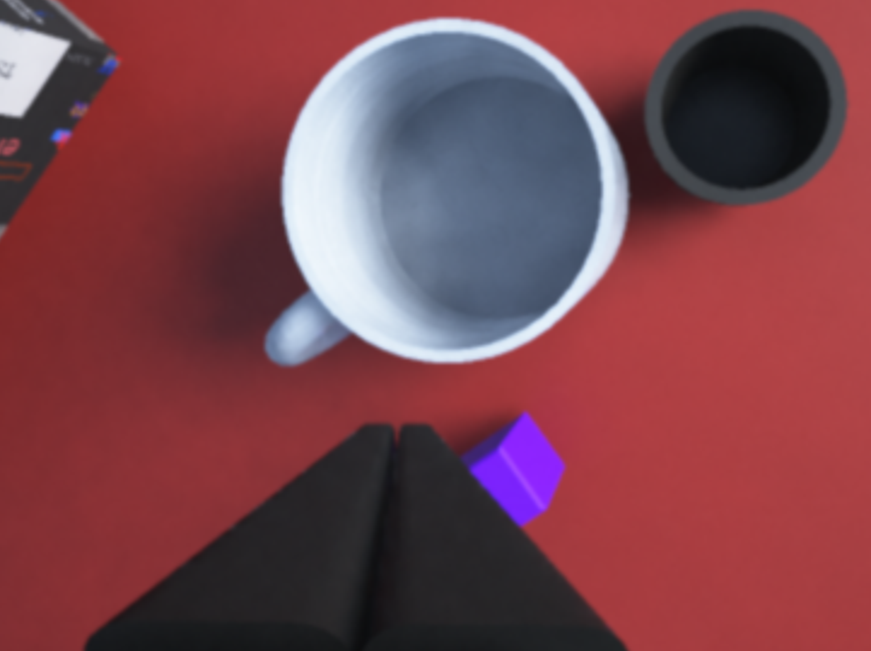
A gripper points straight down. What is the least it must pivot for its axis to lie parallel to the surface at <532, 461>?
roughly 0 degrees

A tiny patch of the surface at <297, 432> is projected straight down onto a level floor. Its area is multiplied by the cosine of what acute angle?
roughly 0 degrees

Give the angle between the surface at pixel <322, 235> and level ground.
roughly 90 degrees

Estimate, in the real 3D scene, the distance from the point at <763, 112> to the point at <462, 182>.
roughly 8.4cm

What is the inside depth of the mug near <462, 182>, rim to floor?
roughly 6.3cm

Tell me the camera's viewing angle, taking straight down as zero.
roughly 16 degrees

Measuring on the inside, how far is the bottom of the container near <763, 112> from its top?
roughly 4.8cm

